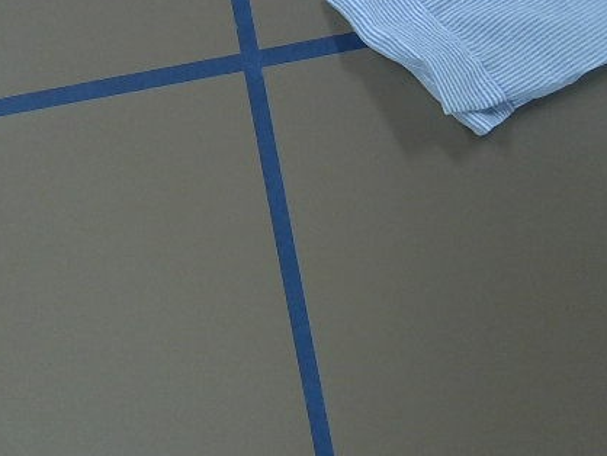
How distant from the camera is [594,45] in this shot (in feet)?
1.21

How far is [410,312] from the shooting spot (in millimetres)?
374

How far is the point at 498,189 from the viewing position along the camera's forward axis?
0.37 m

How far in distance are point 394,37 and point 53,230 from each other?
21.3 cm

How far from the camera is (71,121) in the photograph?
36.4 cm

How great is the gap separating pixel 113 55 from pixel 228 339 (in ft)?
0.55

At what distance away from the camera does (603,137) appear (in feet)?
1.24

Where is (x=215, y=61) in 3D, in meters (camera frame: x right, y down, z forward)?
(-0.048, -0.092, 0.366)

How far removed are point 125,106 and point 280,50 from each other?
0.299 feet

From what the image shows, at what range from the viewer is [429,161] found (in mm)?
373

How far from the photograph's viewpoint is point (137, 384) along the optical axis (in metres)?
0.37

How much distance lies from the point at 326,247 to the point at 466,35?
13.8cm

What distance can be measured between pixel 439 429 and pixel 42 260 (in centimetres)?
23.4

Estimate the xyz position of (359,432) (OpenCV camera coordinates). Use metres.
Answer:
(0.030, 0.110, 0.374)

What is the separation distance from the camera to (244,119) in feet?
1.21

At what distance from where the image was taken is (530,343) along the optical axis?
0.38 meters

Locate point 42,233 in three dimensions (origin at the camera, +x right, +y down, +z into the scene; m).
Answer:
(-0.143, 0.003, 0.365)

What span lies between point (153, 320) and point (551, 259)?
21.9 cm

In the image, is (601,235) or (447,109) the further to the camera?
(601,235)
